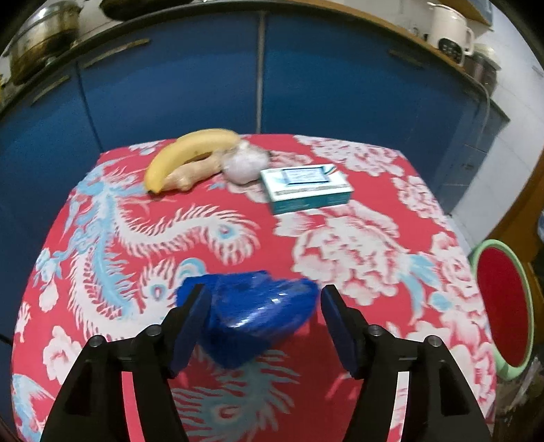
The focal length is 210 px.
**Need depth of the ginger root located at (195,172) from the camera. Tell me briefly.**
Roughly 22.9 centimetres.

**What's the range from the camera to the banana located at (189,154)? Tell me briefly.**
About 25.0 centimetres.

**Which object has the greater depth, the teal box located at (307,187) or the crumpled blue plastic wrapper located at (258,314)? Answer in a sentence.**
I think the teal box.

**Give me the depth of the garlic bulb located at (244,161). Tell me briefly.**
Close to 22.1 centimetres.

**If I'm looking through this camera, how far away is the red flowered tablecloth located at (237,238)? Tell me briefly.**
Looks like 19.2 centimetres.

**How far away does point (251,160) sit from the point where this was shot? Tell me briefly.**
About 22.2 centimetres from the camera.

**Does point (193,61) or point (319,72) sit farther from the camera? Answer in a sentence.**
My answer is point (319,72).

